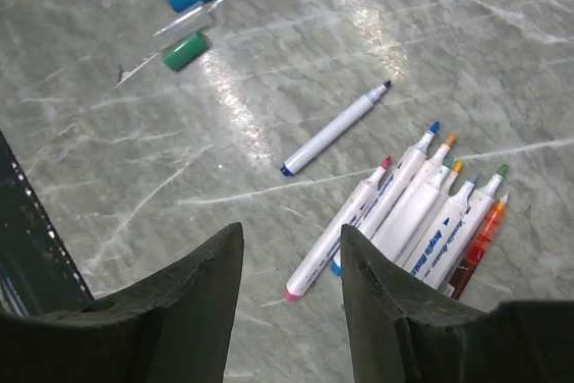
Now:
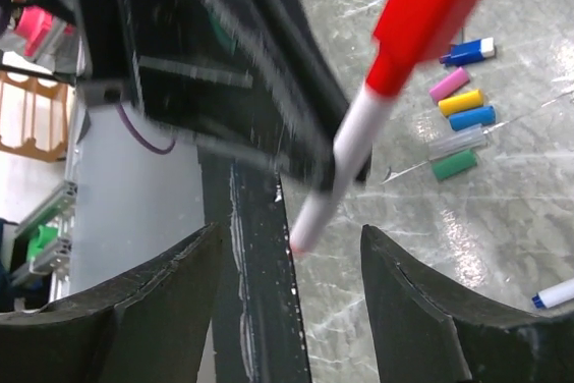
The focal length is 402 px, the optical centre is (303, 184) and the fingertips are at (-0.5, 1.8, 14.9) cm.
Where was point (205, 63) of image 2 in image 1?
out of view
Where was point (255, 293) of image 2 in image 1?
[5, 252]
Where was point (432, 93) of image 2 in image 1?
out of view
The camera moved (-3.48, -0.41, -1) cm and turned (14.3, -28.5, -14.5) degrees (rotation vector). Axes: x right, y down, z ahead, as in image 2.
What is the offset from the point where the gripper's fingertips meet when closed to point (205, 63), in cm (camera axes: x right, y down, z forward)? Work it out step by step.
Match in image 1: out of view, so can't triangulate
Estimated depth ≈ 13.3 cm
Right of the camera = (x − centre x) × depth ÷ focal length = (205 − 303) × 13.3 ÷ 402 = -3.2 cm
Down from the camera = (y − centre y) × depth ÷ focal length = (63 − 184) × 13.3 ÷ 402 = -4.0 cm
From the fingertips = (right, down, depth) − fingertips = (-3.2, -4.0, 13.3) − (-0.5, 1.8, 14.9) = (-2.7, -5.8, -1.6) cm
Would the fingertips close on that exact spot? no
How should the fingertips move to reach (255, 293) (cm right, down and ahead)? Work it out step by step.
Match in image 1: (5, 252)
Lens distortion: small, but there's too little parallax to triangulate reliably
Estimated depth ≈ 39.3 cm
Right of the camera = (x − centre x) × depth ÷ focal length = (255 − 303) × 39.3 ÷ 402 = -4.7 cm
Down from the camera = (y − centre y) × depth ÷ focal length = (293 − 184) × 39.3 ÷ 402 = 10.7 cm
From the fingertips = (right, down, depth) − fingertips = (-4.7, 10.7, 39.3) − (-0.5, 1.8, 14.9) = (-4.2, 8.9, 24.4) cm
Would the fingertips close on that exact spot? no
